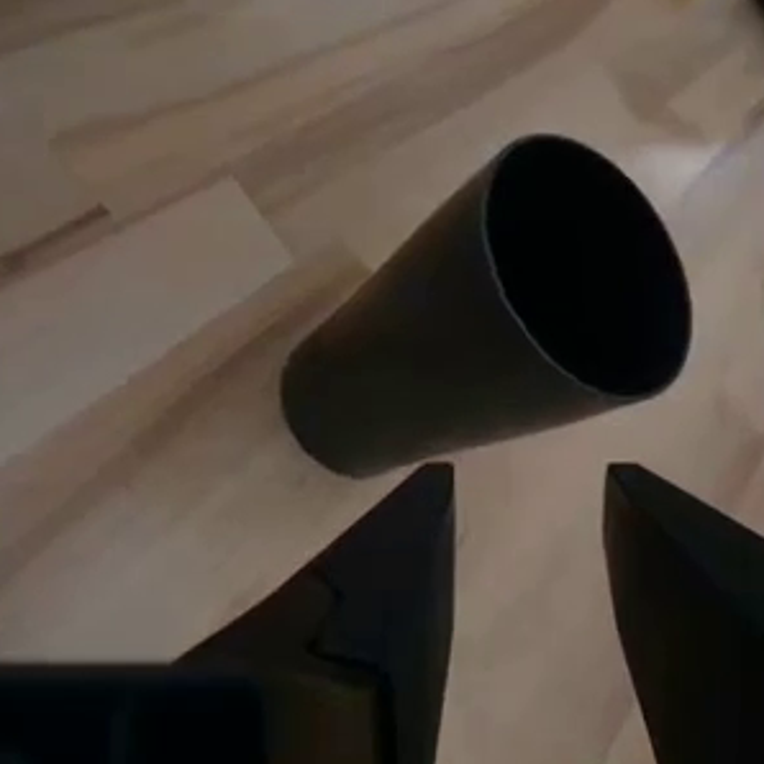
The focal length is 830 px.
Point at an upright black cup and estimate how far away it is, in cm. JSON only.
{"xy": [493, 314], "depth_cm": 20.0}
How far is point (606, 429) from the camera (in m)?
0.403
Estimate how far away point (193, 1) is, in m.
0.333
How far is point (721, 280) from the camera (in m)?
0.507
